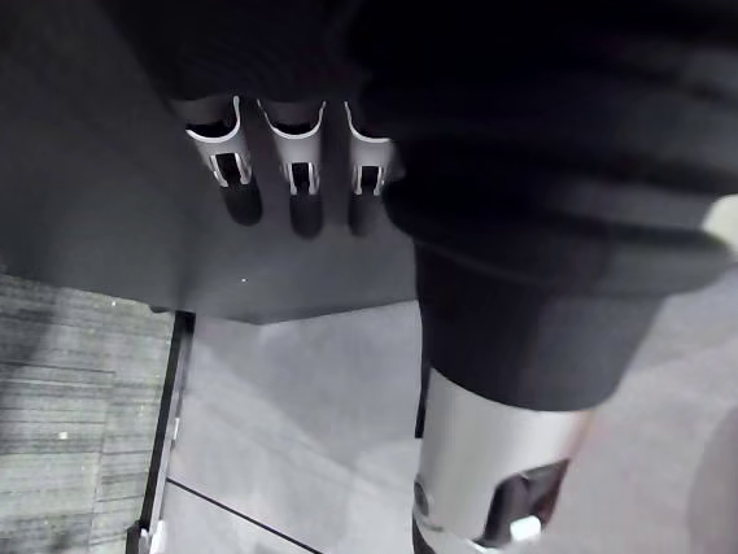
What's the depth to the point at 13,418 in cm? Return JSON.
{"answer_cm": 54.7}

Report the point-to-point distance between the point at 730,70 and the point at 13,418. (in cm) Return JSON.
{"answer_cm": 76.0}

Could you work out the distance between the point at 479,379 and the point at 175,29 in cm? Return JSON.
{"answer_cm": 7.1}

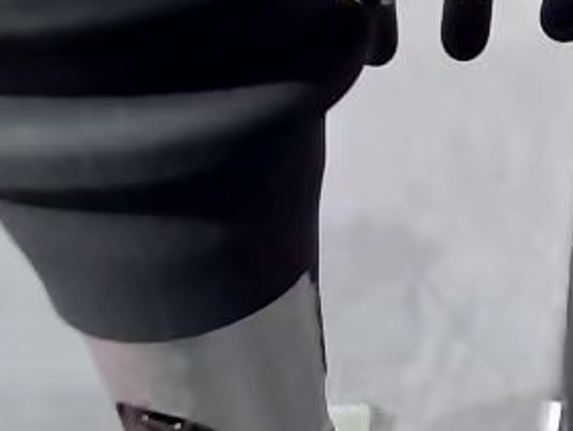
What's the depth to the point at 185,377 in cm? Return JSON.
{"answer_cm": 6.9}

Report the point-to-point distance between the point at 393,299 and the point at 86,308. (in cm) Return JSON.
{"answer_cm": 37.7}

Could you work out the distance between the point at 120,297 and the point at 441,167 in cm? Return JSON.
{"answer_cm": 42.5}

